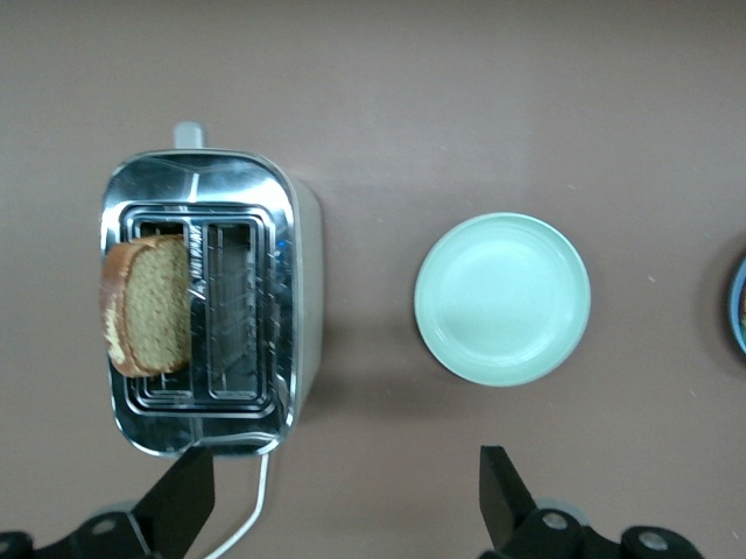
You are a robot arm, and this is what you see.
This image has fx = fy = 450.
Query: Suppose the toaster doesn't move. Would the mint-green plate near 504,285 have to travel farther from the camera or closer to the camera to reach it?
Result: closer
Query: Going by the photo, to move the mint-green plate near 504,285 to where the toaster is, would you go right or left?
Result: left
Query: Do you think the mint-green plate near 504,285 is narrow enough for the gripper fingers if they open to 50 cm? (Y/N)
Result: Y
